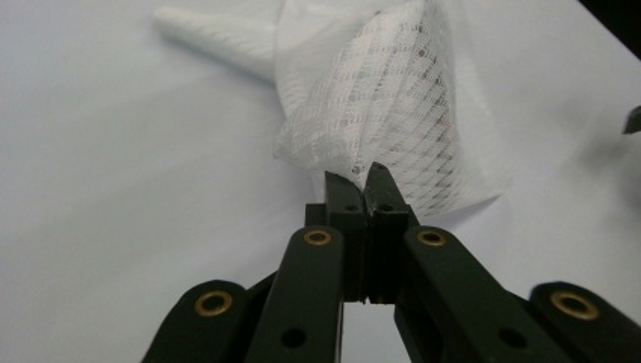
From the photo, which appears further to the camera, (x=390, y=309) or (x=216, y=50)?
(x=216, y=50)

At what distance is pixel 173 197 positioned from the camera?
0.531ft

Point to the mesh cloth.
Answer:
(392, 106)

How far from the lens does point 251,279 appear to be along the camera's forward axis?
0.516 ft

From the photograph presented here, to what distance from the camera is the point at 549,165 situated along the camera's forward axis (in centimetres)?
26.3

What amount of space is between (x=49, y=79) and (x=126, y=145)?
5.4 cm

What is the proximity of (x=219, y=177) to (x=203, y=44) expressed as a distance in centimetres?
9.1

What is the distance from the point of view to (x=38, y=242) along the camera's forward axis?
0.137m

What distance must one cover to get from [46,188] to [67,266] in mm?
38

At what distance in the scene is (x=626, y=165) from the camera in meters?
0.298

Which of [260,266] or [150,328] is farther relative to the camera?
[260,266]

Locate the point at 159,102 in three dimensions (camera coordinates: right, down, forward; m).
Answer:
(-0.089, -0.044, 0.181)

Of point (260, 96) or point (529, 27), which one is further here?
point (529, 27)

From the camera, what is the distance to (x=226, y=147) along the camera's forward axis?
182 millimetres

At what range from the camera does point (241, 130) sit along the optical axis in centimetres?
18.9

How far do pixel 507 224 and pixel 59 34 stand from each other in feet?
0.968

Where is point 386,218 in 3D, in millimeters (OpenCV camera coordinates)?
(17, 9, 83)

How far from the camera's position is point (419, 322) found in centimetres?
7.5
